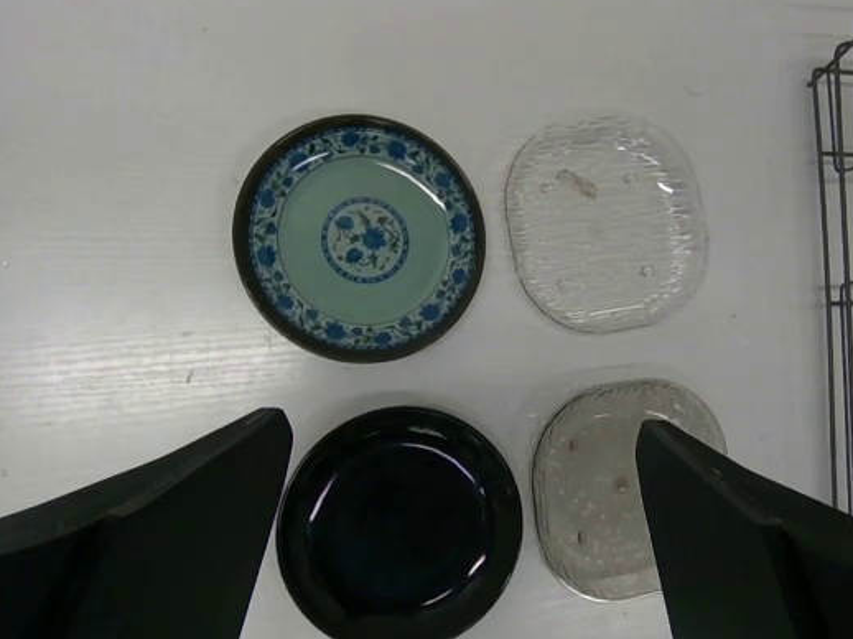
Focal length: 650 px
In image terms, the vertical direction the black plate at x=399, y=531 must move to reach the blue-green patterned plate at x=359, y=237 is up.
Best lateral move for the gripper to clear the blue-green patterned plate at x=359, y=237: right.
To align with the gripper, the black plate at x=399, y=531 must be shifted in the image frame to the right.
